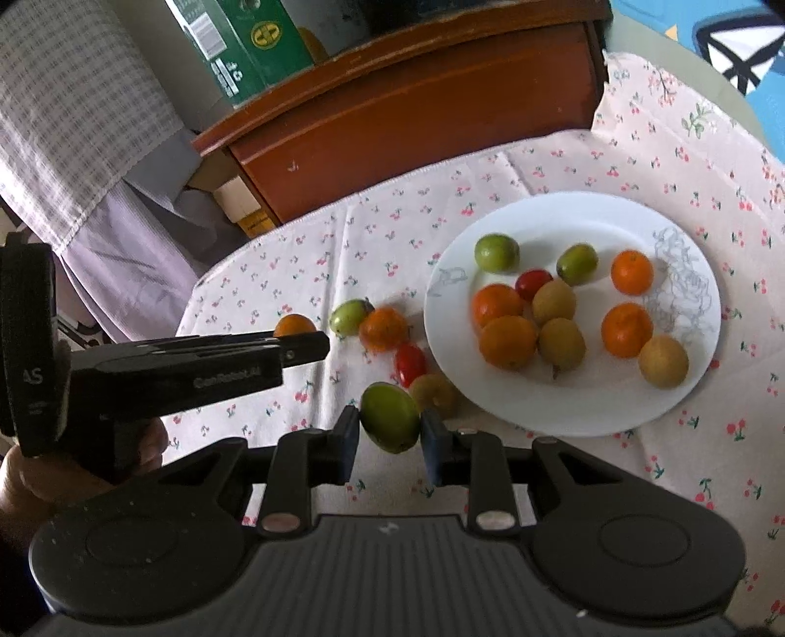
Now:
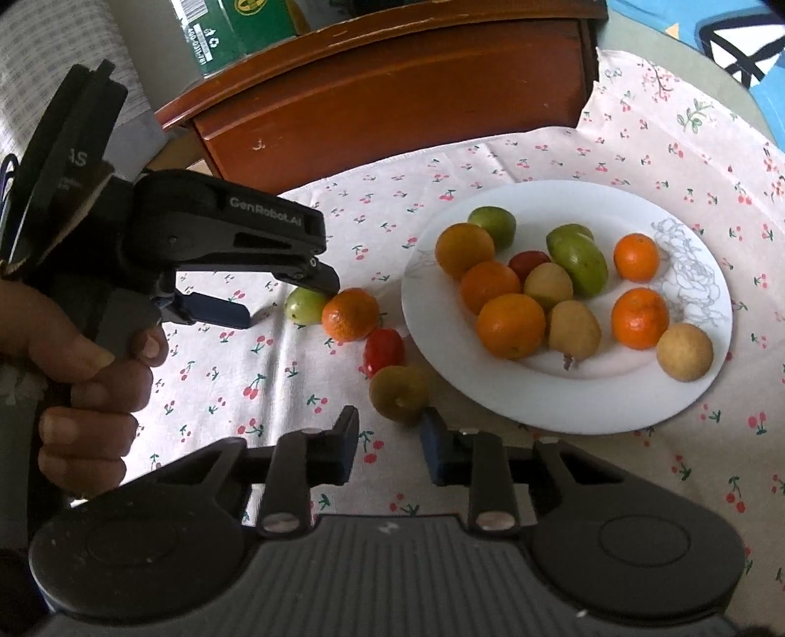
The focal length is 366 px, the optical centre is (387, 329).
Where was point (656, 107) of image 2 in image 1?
[662, 110]
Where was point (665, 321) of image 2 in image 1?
[648, 333]
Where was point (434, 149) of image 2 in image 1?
[457, 160]
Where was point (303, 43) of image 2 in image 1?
[321, 72]
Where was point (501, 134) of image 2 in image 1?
[519, 141]
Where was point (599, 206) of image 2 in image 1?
[605, 217]
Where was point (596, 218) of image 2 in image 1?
[602, 229]
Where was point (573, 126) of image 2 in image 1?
[587, 128]
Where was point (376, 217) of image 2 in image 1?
[404, 234]
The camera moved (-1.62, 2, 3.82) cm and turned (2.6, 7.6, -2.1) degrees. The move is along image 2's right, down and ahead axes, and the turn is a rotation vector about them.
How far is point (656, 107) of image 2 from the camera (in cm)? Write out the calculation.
In image 1: (662, 110)
Lens distortion: too large to triangulate
Depth by eye ≈ 20.4 cm
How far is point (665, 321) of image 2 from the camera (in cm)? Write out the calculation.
In image 1: (648, 333)
Lens distortion: too large to triangulate
Depth by eye ≈ 13.5 cm
